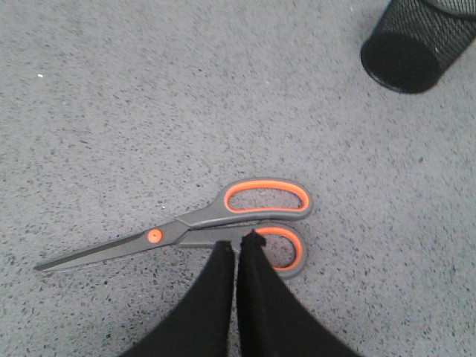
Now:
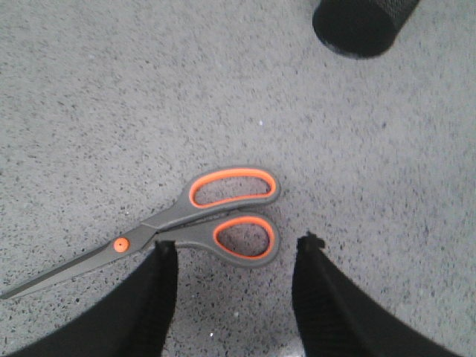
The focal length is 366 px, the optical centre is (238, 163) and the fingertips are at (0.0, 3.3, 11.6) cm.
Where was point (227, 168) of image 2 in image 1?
[263, 179]
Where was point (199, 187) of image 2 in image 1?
[234, 193]
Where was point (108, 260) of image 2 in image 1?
[140, 249]
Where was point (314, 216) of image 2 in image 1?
[342, 238]
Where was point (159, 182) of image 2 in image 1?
[197, 183]
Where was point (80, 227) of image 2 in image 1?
[118, 213]
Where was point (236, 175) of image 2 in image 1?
[270, 186]
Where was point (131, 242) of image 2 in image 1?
[164, 235]
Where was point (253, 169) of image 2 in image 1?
[288, 184]
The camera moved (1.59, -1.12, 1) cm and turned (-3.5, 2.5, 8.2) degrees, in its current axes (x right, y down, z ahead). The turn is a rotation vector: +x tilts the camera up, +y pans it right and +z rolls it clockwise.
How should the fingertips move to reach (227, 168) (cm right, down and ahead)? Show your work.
In image 1: (263, 179)
Lens distortion: small
Without the rotation = (263, 179) rotated by (3.5, -2.5, -8.2) degrees = (247, 154)
Parallax in x = 247 - 227 = 20 px
Pixels from centre = 247 - 238 = 9 px
Depth = (focal length · move right - pixels from centre · move ahead) / parallax = (366 · 1.59 - 9 · 1) / 20 = (581.94 - 9) / 20 = 572.94 / 20 = 28.6 cm
Right of the camera = (x - centre x) · depth / focal length = (227 - 238) · 28.6 / 366 = -0.9 cm
Down from the camera = (y - centre y) · depth / focal length = (168 - 163) · 28.6 / 366 = 0.4 cm
From the fingertips = (right, down, depth) - fingertips = (-0.9, 0.4, 28.6) - (0.0, 3.3, 11.6) = (-0.9, -2.9, 17.0) cm
Is that point where the fingertips would close? no
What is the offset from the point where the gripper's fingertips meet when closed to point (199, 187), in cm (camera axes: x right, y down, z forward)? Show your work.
In image 1: (234, 193)
Lens distortion: small
Without the rotation = (234, 193) rotated by (3.5, -2.5, -8.2) degrees = (221, 172)
Parallax in x = 221 - 199 = 22 px
Pixels from centre = 221 - 238 = -17 px
Depth = (focal length · move right - pixels from centre · move ahead) / parallax = (366 · 1.59 - (-17) · 1) / 22 = (581.94 - (-17)) / 22 = 598.94 / 22 = 27.2 cm
Right of the camera = (x - centre x) · depth / focal length = (199 - 238) · 27.2 / 366 = -2.9 cm
Down from the camera = (y - centre y) · depth / focal length = (187 - 163) · 27.2 / 366 = 1.8 cm
From the fingertips = (right, down, depth) - fingertips = (-2.9, 1.8, 27.2) - (0.0, 3.3, 11.6) = (-2.9, -1.5, 15.6) cm
Is that point where the fingertips would close? no
